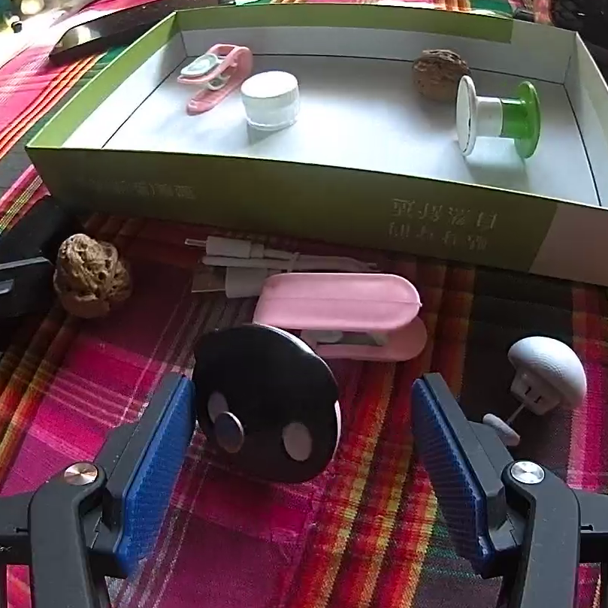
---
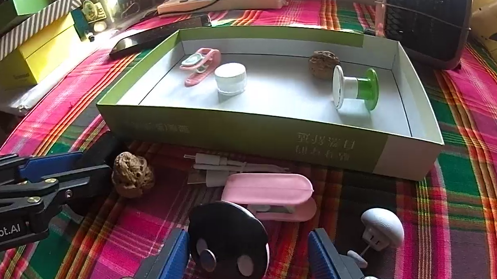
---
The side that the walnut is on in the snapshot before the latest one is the left.
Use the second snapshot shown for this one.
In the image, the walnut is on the left.
